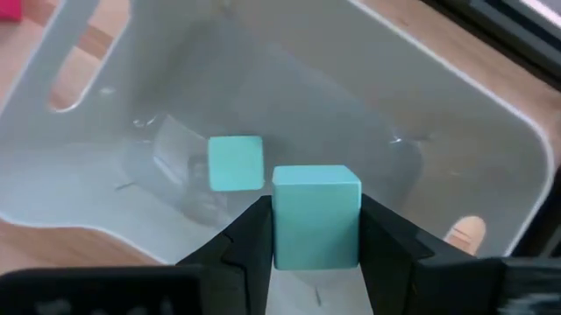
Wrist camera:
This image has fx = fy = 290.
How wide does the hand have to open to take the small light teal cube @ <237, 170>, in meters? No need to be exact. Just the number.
0.03
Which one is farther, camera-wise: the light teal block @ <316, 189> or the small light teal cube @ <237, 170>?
small light teal cube
